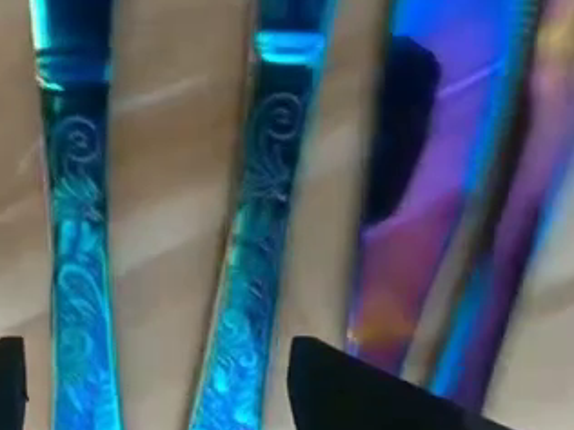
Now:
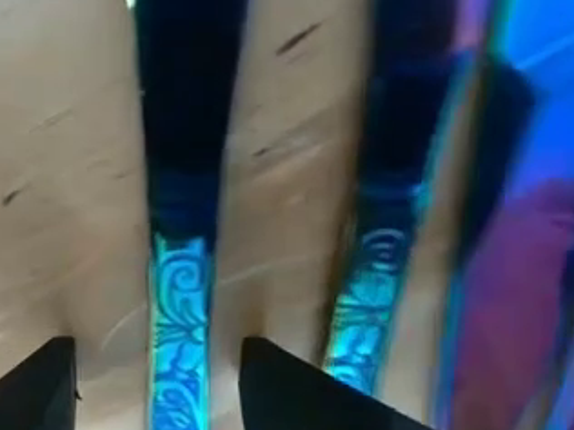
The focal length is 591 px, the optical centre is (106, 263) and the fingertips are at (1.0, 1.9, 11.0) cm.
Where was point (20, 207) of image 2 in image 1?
out of view
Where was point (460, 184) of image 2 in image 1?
[384, 2]
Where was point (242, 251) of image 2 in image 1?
[152, 69]
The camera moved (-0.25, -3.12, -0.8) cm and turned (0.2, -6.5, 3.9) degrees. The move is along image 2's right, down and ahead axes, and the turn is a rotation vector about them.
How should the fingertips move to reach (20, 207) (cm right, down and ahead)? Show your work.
Same point in image 1: out of view, so can't triangulate
Depth by eye ~ 9.7 cm
Right of the camera = (x - centre x) * depth / focal length = (20 - 106) * 9.7 / 591 = -1.4 cm
Down from the camera = (y - centre y) * depth / focal length = (207 - 263) * 9.7 / 591 = -0.9 cm
From the fingertips = (right, down, depth) - fingertips = (-1.4, -0.9, 9.7) - (1.0, 1.9, 11.0) = (-2.4, -2.8, -1.3) cm
Is that point where the fingertips would close? no
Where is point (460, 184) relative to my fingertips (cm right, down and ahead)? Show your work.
Same point in image 1: (384, 2)
Lens distortion: small
With the camera's turn undone = (384, 2) rotated by (-0.2, 6.5, -3.9) degrees = (450, -33)
Shift in y = -33 - 184 = -217 px
Pixels from centre = -33 - 263 = -296 px
Depth = (focal length * move down - pixels from centre * move ahead) / shift = (591 * (-3.12) - (-296) * (-0.8)) / (-217) = (-1843.92 - 236.8) / (-217) = -2080.72 / (-217) = 9.6 cm
Right of the camera = (x - centre x) * depth / focal length = (460 - 106) * 9.6 / 591 = 5.8 cm
Down from the camera = (y - centre y) * depth / focal length = (184 - 263) * 9.6 / 591 = -1.3 cm
From the fingertips = (right, down, depth) - fingertips = (5.8, -1.3, 9.6) - (1.0, 1.9, 11.0) = (4.8, -3.2, -1.4) cm
Is that point where the fingertips would close? no
